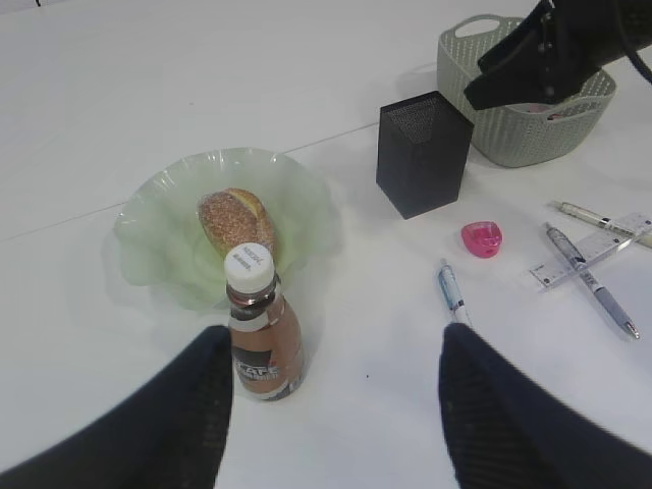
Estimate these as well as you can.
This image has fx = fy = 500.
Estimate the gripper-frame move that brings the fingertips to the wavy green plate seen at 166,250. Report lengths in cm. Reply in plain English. The TCP reaches the wavy green plate seen at 166,250 after a tool-frame translation of 17.5 centimetres left, 14.1 centimetres down and 38.6 centimetres forward.
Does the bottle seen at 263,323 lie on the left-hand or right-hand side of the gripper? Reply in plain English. Relative to the gripper, the bottle seen at 263,323 is on the left.
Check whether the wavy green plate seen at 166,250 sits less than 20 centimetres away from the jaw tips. no
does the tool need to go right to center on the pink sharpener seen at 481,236 yes
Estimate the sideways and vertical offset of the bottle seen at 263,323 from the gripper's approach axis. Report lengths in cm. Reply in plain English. The sideways and vertical offset from the gripper's axis to the bottle seen at 263,323 is 4.9 centimetres left and 11.9 centimetres down.
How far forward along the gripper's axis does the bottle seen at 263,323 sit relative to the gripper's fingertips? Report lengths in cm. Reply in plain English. The gripper's remaining advance to be level with the bottle seen at 263,323 is 20.6 centimetres.
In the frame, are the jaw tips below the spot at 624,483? No.
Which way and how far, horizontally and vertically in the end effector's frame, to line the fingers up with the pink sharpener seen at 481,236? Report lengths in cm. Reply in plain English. In gripper coordinates, pointing the fingers straight at the pink sharpener seen at 481,236 calls for a shift of 15.8 centimetres right and 12.6 centimetres down.
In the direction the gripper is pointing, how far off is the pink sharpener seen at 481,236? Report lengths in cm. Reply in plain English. The axial distance from the jaws to the pink sharpener seen at 481,236 is 39.0 centimetres.
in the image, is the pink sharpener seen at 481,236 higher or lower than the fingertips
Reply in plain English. In the image, the pink sharpener seen at 481,236 appears higher than the fingertips.
